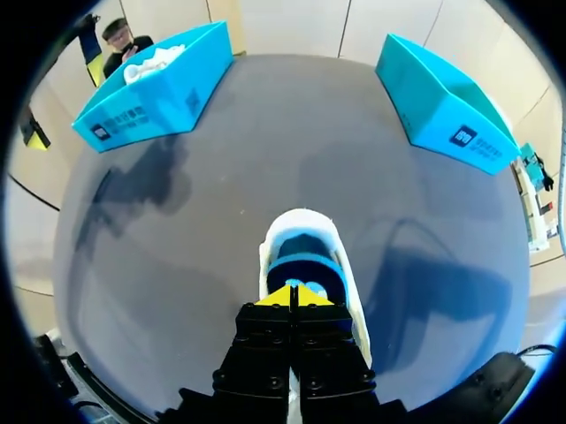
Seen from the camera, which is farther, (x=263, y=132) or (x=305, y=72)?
(x=305, y=72)

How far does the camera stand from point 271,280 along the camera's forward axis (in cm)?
11.9

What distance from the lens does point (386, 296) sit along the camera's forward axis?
0.208 m

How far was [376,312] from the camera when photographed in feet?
0.663

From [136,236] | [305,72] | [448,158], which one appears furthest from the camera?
[305,72]

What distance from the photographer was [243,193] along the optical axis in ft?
0.799

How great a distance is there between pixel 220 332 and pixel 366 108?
0.454 metres

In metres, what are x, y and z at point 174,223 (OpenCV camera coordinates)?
(-0.172, 0.009, 0.227)

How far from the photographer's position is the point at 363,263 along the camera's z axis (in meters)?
0.221

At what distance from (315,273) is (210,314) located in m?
0.169

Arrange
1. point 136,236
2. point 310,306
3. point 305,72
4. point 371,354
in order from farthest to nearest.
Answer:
point 305,72, point 136,236, point 371,354, point 310,306

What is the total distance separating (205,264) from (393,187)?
29.0 centimetres

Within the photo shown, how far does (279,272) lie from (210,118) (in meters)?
0.317

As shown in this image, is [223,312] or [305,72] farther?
[305,72]

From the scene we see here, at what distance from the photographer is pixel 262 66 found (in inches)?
13.79

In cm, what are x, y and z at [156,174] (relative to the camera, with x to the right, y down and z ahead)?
(-23.8, -7.4, 25.0)

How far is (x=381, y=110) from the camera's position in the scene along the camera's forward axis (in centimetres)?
31.2

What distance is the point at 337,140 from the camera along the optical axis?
0.277 meters

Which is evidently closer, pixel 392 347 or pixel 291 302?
pixel 291 302

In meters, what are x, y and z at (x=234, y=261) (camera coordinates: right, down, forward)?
(-0.074, 0.054, 0.216)

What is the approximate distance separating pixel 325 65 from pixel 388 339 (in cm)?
58.8

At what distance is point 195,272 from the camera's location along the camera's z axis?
20.9cm

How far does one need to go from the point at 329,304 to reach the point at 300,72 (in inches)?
18.20
